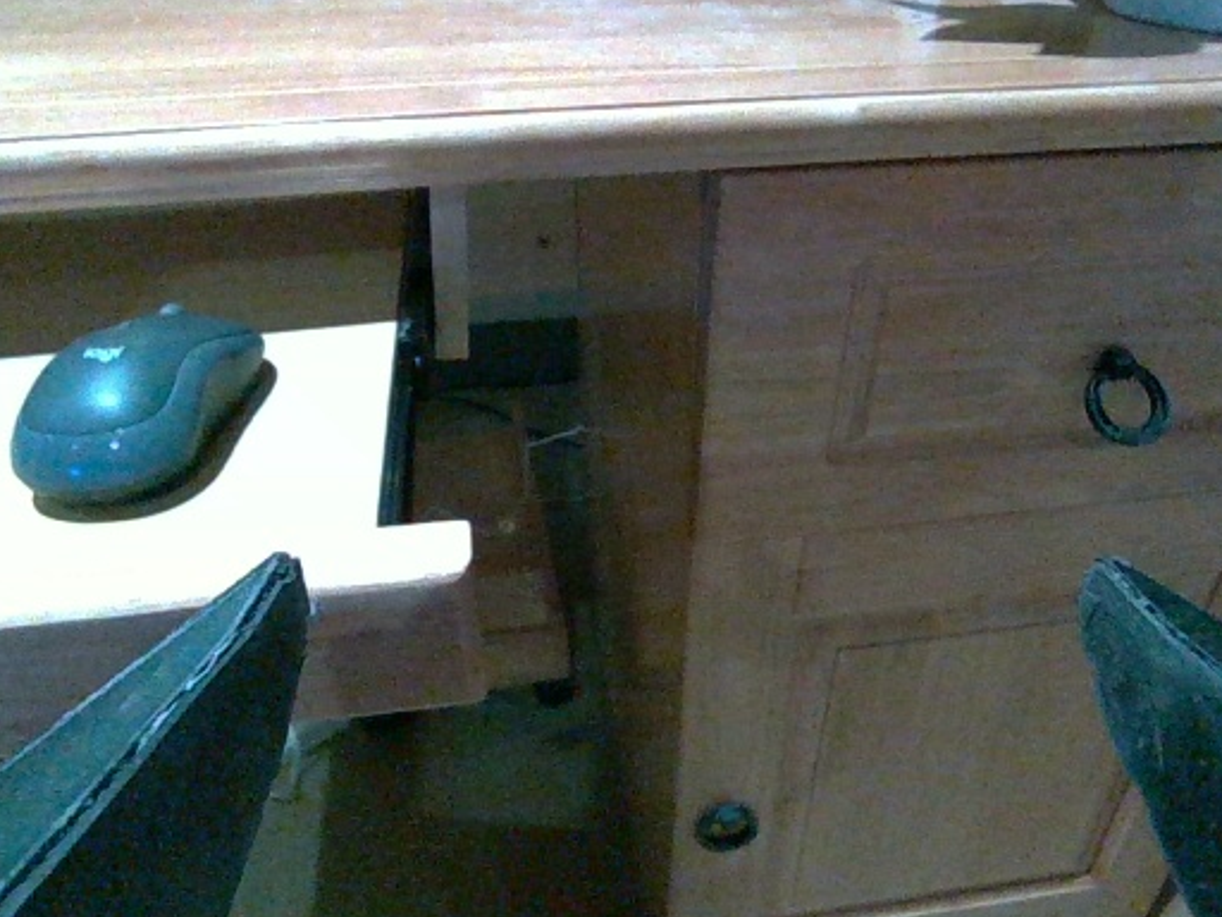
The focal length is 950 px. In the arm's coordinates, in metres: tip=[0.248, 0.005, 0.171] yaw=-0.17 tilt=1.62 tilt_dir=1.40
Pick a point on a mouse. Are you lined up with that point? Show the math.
Mouse: pixel (137, 407)
Spot straight below the gripper: (680, 754)
Offset right in the picture ~ -0.145 m
Offset up in the picture ~ 0.158 m
Picture right, in the arm's axes = (cos(yaw), sin(yaw)) = (cos(-0.17), sin(-0.17)) = (0.986, -0.169)
Picture up, in the arm's axes = (-sin(yaw), cos(yaw)) = (0.169, 0.986)
Move = offset right * picture right + offset up * picture up = -0.145 * (0.986, -0.169) + 0.158 * (0.169, 0.986) = (-0.116, 0.180) m
Target = tip + move = (0.248, 0.005) + (-0.116, 0.180) = (0.132, 0.185) m
Distance to move = sqrt((-0.116)**2 + 0.180**2) = 0.214 m
Lined up (within 0.02 m)? 0.214 >= 0.02, so no
